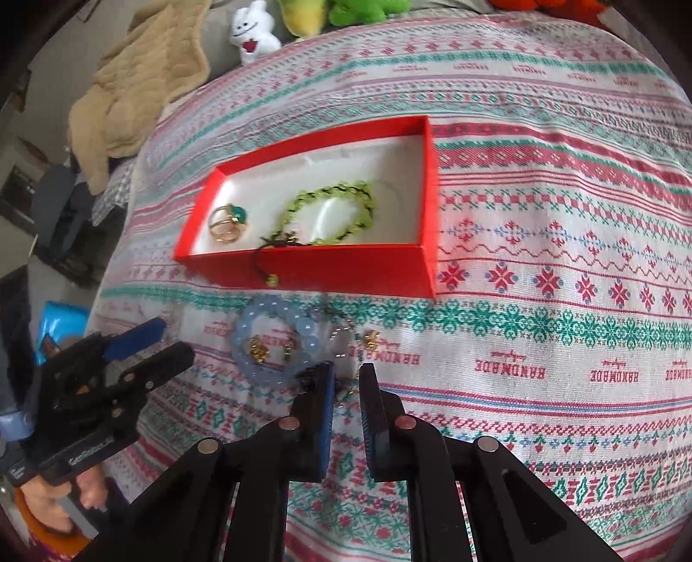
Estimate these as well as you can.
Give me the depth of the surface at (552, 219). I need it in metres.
Around 0.121 m
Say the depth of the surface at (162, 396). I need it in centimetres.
Around 19.3 cm
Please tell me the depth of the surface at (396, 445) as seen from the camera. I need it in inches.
Around 2.8 in
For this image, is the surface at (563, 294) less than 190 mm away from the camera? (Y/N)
Y
